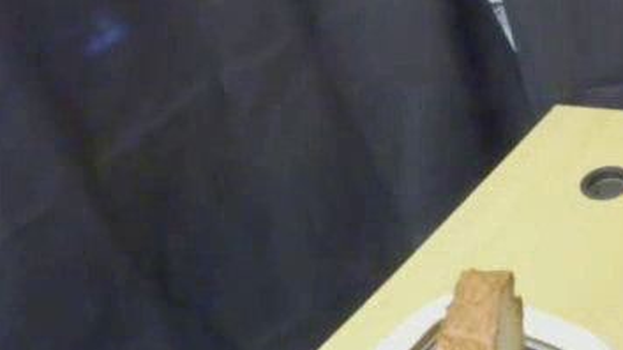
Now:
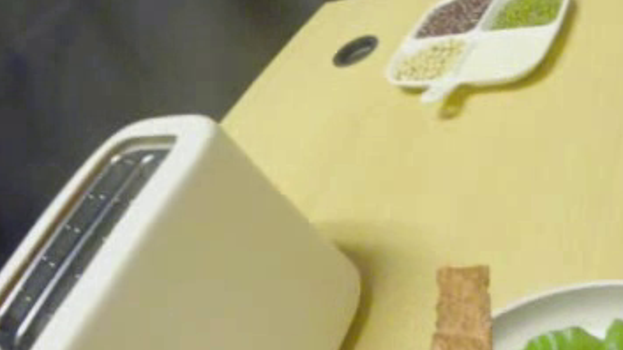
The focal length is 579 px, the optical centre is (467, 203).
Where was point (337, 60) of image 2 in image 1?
[586, 189]
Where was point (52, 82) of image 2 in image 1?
[251, 127]
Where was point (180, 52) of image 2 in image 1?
[402, 127]
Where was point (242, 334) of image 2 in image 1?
out of view
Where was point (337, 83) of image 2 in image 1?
[591, 221]
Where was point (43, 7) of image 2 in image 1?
[257, 43]
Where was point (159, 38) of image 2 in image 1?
[377, 102]
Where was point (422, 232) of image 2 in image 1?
out of view
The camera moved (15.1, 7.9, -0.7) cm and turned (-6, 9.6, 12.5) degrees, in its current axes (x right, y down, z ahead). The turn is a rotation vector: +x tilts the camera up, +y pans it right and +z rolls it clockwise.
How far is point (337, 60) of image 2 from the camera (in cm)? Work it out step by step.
Same point in image 1: (586, 189)
Lens distortion: too large to triangulate
Depth by eye ≈ 59.3 cm
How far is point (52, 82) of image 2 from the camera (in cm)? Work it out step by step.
Same point in image 1: (251, 127)
Lens distortion: too large to triangulate
Depth by eye ≈ 57.9 cm
